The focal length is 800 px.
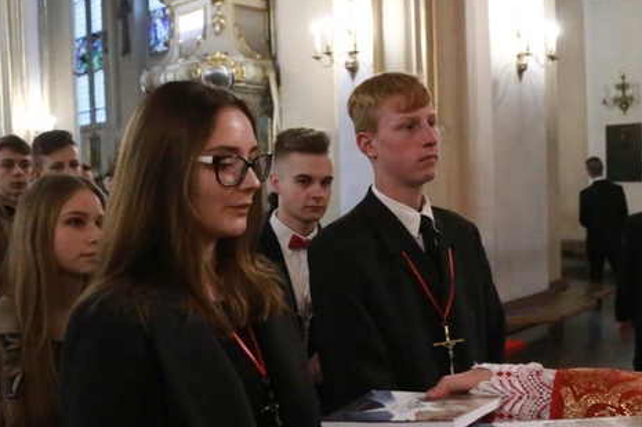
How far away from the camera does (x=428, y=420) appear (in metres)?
1.33

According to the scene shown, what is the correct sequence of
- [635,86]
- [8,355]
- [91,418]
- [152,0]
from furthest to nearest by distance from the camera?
[152,0], [635,86], [8,355], [91,418]

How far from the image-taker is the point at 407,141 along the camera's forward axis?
8.47ft

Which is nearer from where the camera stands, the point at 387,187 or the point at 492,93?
the point at 387,187

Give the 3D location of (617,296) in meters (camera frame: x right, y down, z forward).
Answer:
(1.95, 0.54, 5.22)

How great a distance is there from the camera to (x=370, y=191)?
258 centimetres

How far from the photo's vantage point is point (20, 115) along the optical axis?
12.7 m

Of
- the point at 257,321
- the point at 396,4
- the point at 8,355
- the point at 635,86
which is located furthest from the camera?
the point at 635,86

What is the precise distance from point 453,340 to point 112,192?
1.23 m

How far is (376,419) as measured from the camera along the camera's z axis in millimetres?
1385

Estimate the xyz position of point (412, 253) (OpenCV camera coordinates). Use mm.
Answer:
(280, 123, 2449)

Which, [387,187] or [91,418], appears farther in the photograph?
[387,187]

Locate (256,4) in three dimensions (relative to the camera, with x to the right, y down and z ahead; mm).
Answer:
(-832, -2673, 10301)

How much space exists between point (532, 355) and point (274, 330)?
5.99 metres

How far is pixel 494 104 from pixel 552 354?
2.34 m

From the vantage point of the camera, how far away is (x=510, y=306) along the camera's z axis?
741cm

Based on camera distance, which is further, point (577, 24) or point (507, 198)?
point (577, 24)

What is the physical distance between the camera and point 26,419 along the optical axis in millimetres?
1937

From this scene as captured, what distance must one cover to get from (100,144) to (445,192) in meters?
18.1

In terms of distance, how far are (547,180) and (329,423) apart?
762cm

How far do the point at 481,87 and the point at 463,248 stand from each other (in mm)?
4836

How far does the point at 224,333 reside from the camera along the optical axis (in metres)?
1.54

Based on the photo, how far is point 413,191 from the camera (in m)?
2.58
